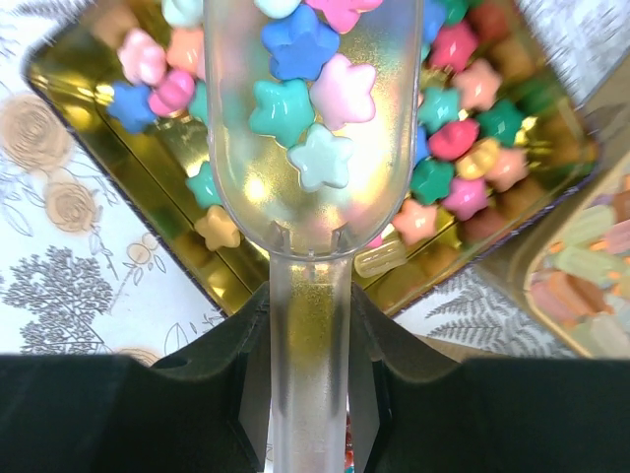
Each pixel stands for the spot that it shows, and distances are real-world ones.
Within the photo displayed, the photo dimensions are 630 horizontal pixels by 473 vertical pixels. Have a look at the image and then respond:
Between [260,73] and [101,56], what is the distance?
12.2cm

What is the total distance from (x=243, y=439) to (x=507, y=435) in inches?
2.04

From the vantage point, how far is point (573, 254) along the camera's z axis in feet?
0.68

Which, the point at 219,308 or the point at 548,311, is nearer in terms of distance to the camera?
the point at 219,308

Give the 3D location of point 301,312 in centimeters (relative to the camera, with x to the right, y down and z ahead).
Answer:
(-0.4, 2.1, 11.2)

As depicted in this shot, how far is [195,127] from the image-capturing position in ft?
0.64

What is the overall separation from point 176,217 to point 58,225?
74 millimetres

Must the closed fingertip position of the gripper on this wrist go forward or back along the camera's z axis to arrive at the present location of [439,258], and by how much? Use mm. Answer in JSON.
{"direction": "forward", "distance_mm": 46}

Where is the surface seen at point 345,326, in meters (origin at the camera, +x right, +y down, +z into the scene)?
(0.009, 0.026, 0.118)

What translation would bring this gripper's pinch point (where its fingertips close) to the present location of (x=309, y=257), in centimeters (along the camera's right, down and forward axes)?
(0.0, -1.4, -4.1)

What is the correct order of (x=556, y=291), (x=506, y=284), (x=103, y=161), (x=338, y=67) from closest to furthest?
1. (x=338, y=67)
2. (x=103, y=161)
3. (x=506, y=284)
4. (x=556, y=291)

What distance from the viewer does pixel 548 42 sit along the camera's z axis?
7.79 inches

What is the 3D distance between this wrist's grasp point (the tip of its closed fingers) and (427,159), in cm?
9.2

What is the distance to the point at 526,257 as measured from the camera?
167 mm

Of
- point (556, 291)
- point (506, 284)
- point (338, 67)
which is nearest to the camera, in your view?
point (338, 67)

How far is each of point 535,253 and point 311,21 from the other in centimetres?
13.5

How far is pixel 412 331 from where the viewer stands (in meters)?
0.23

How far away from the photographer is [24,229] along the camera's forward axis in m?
0.21

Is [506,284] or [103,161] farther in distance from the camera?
[506,284]

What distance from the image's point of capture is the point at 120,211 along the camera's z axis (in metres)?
0.21

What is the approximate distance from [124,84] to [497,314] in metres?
0.23

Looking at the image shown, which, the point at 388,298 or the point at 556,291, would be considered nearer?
the point at 388,298

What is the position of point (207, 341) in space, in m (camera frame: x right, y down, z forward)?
(-0.025, 0.023, 0.088)

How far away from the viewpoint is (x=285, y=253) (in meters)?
0.11

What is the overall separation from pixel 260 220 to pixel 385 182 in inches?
1.40

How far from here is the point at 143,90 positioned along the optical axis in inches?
6.95

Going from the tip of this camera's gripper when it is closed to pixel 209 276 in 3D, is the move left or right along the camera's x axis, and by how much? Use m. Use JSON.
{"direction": "left", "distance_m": 0.046}
